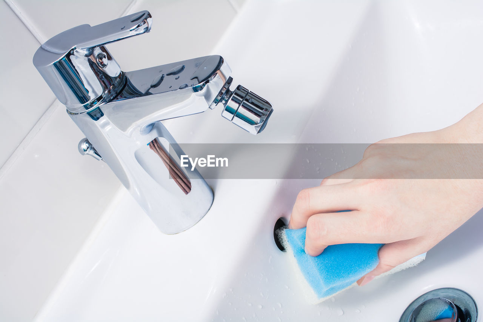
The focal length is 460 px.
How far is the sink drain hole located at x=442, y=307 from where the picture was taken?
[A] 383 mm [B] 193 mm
A
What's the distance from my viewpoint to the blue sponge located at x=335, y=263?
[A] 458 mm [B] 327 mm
B
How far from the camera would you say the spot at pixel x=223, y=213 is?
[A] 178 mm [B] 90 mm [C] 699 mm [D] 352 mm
D
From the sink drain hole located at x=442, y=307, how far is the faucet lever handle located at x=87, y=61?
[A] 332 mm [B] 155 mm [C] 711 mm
A
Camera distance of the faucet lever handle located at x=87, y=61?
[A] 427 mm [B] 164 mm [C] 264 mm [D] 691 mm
C
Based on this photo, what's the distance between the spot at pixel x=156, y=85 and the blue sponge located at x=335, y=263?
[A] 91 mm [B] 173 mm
B
